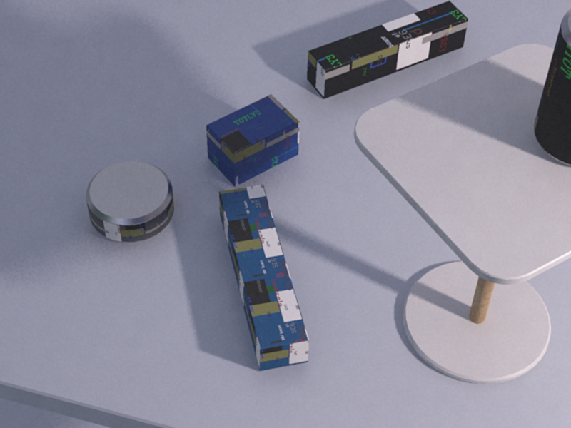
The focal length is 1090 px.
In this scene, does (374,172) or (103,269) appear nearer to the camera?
(103,269)

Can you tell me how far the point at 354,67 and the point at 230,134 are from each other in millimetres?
182

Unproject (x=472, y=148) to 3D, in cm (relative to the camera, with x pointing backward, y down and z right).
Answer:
(-84.4, -5.1, 14.5)

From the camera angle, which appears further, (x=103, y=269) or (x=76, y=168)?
(x=76, y=168)

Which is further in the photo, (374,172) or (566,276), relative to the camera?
(374,172)

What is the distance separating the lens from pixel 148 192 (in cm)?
107.1

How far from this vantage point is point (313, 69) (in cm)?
120.7

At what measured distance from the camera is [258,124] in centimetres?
111.5

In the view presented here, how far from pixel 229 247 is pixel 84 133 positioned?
230 mm

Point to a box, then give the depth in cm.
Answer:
[253, 140], 110.0 cm

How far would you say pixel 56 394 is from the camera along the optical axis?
960 mm

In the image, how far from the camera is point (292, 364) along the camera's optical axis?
98.3 cm

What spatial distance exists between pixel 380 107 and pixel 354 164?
279 mm

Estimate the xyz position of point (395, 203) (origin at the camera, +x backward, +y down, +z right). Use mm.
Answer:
(-1115, -11, 112)

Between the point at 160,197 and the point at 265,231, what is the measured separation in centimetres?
11.1

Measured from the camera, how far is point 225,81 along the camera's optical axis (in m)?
1.23

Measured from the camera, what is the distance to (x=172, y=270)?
3.454ft

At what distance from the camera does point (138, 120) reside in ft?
3.89
